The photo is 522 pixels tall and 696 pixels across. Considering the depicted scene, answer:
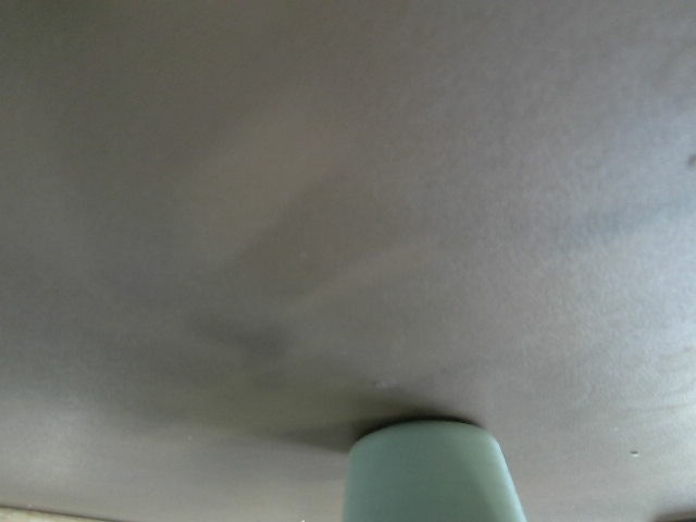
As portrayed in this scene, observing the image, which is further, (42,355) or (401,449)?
(401,449)

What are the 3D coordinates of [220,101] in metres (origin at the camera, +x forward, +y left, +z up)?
(0.069, 0.018, 0.022)

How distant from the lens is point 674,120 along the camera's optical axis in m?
0.07

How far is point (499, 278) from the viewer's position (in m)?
0.11

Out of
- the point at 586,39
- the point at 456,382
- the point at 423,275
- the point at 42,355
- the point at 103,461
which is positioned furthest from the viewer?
the point at 103,461

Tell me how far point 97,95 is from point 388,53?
0.130 feet

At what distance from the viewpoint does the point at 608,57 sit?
0.07m

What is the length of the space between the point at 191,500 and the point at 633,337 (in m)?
0.23

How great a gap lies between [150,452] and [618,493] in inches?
10.10

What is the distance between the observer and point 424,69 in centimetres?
6.7

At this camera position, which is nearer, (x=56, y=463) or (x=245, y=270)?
(x=245, y=270)

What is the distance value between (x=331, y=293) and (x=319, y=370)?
4.0 cm

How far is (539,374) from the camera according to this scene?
14.9cm

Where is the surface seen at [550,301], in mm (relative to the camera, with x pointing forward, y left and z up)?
(115, -46, -10)

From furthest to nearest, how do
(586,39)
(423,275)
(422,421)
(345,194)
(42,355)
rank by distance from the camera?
(422,421) → (42,355) → (423,275) → (345,194) → (586,39)

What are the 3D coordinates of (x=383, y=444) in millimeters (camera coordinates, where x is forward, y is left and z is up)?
(173, -12, -64)

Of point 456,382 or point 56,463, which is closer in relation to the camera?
point 456,382

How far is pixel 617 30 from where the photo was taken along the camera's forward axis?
0.06 metres

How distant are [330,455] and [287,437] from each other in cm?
2.9

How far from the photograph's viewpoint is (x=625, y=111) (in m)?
0.07

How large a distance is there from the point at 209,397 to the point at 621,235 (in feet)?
0.39

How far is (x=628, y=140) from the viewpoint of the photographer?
0.255 ft

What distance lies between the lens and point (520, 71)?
0.221 ft
